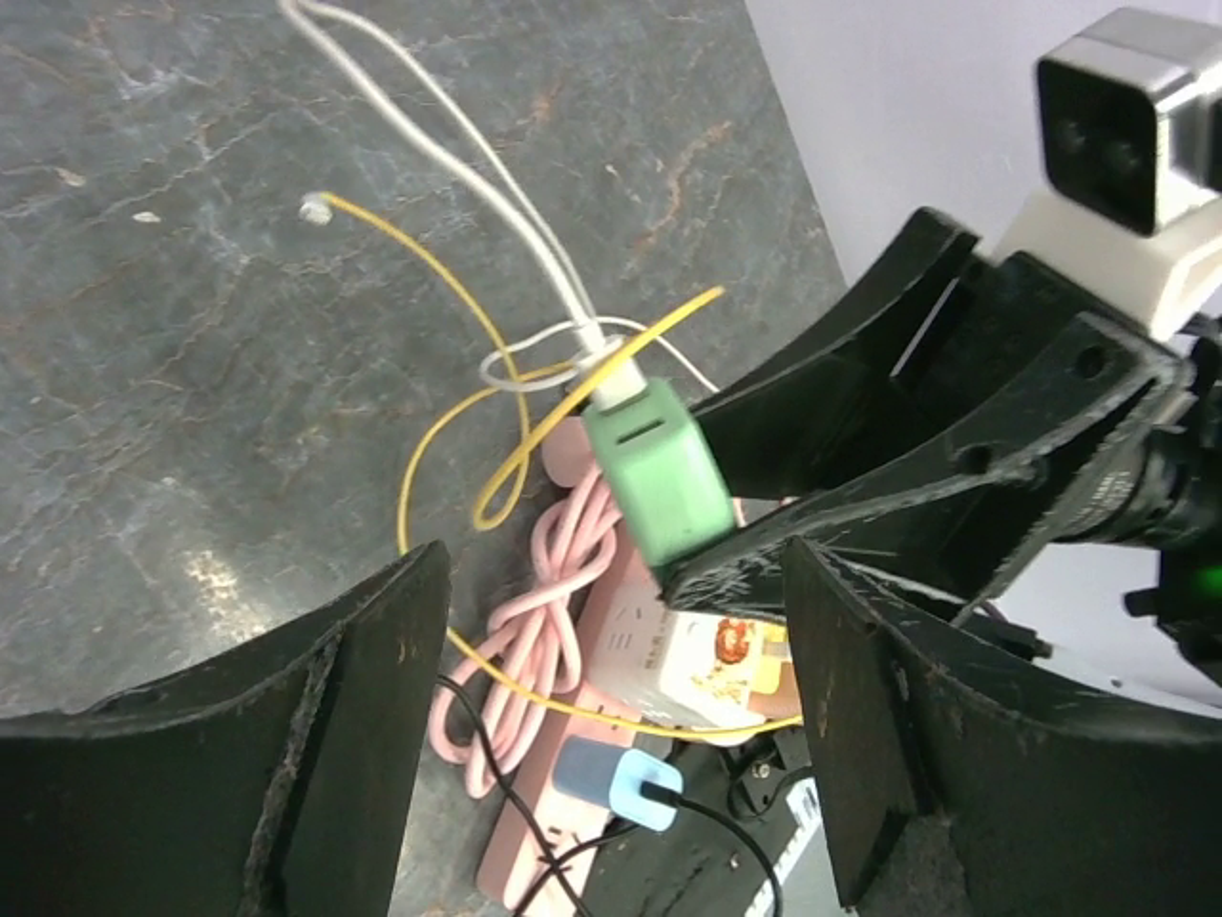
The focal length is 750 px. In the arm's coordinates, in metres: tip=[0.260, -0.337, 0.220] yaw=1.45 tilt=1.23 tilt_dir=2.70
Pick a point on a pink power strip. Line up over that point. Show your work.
Pink power strip: at (510, 864)
Going straight down, the gripper lands at: (272, 594)
Error right in the picture ≈ 0.106 m
Error up in the picture ≈ -0.115 m
Picture right, in the arm's axes = (cos(yaw), sin(yaw)) = (cos(1.45), sin(1.45)) = (0.121, 0.993)
Picture up, in the arm's axes = (-sin(yaw), cos(yaw)) = (-0.993, 0.121)
Move = error right * picture right + error up * picture up = 0.106 * (0.121, 0.993) + (-0.115) * (-0.993, 0.121) = (0.127, 0.091) m
Target = tip + move = (0.260, -0.337) + (0.127, 0.091) = (0.387, -0.246) m
Distance to move = sqrt(0.127^2 + 0.091^2) = 0.156 m
Lined up before the move (within 0.02 m)? 0.156 >= 0.02, so no
